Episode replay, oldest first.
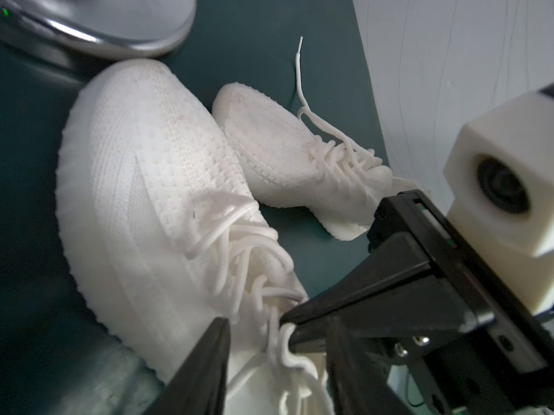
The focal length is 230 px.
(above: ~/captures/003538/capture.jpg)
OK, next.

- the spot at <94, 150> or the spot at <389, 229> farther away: spot at <389, 229>
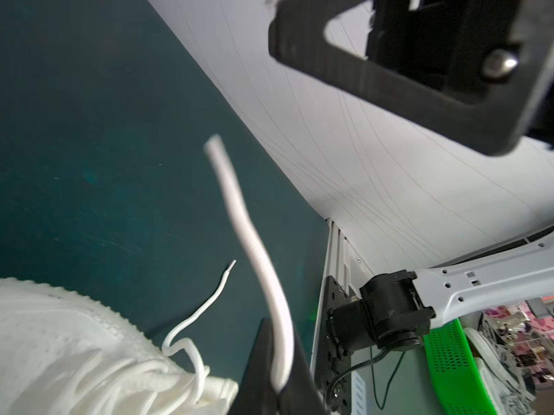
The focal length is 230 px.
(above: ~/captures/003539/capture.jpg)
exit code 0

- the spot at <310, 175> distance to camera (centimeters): 62.8
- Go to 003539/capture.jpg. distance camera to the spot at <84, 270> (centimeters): 18.5
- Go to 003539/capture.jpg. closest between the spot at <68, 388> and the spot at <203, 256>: spot at <68, 388>
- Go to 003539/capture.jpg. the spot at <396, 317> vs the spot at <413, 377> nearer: spot at <396, 317>
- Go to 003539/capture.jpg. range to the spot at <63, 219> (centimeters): 19.1
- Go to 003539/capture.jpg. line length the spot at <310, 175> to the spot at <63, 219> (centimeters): 52.0
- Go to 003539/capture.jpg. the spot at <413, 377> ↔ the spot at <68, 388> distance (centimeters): 66.7
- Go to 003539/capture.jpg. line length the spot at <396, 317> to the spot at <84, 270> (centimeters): 34.8
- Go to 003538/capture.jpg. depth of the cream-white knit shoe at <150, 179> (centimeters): 10.9
